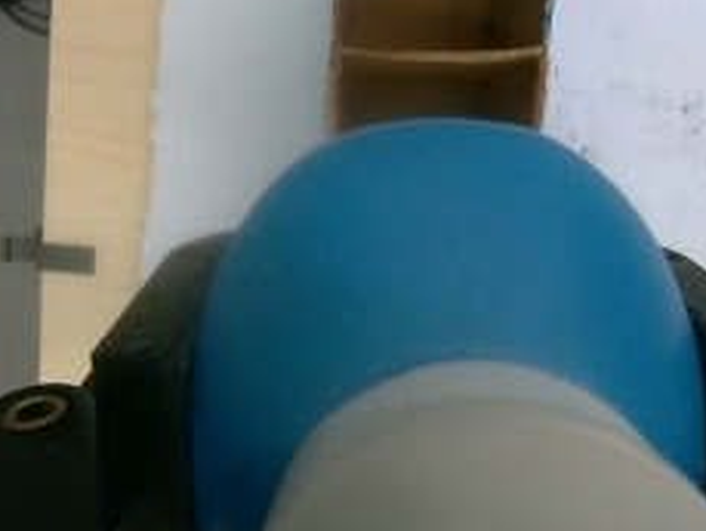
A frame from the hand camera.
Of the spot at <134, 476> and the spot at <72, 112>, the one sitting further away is the spot at <72, 112>.
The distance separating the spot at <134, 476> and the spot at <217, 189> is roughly 42.0 centimetres.
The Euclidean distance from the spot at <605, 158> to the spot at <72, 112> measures 38.7 centimetres.
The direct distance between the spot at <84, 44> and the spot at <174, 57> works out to 7.0 centimetres.
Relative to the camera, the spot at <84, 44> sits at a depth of 48.0 centimetres.
